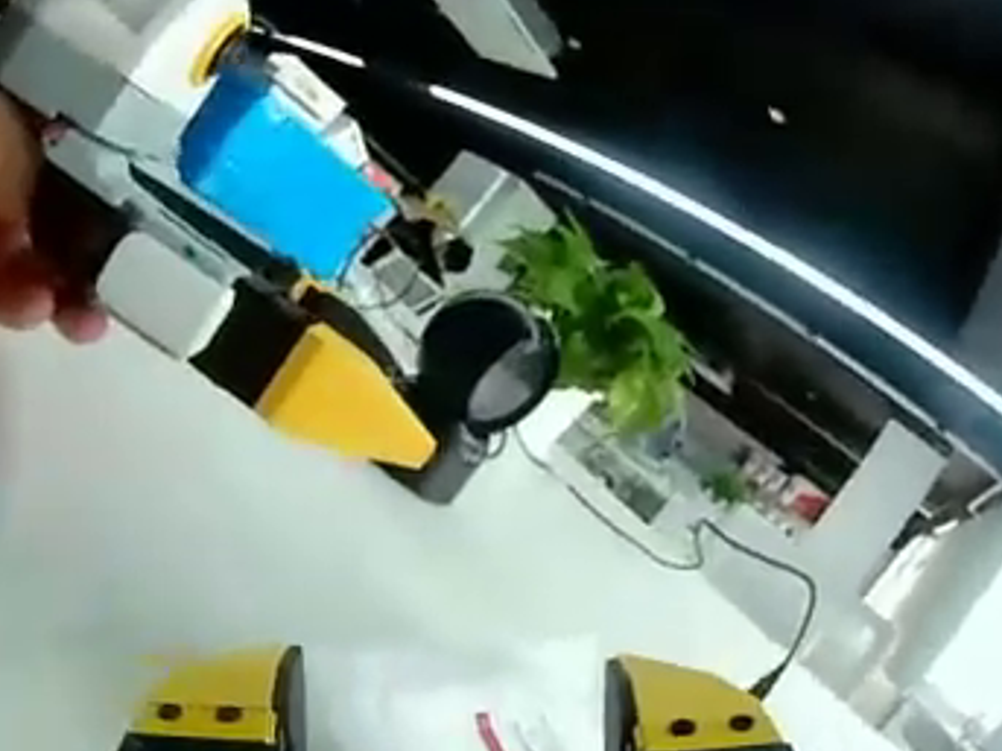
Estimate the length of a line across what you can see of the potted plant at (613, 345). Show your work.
Actual span ≈ 33.5 cm
Edge pixels: (553, 226), (654, 427)
Span in the image = √((654 - 553)² + (427 - 226)²) = 225 px
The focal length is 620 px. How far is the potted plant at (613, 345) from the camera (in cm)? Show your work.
Depth = focal length · actual span / span in the image = 620 · 33.5 / 225 = 92.3 cm
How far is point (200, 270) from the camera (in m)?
0.134
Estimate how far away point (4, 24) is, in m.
0.114
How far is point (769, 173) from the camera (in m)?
3.333
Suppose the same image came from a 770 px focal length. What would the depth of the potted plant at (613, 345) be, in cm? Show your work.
Depth = focal length · actual span / span in the image = 770 · 33.5 / 225 = 114.6 cm
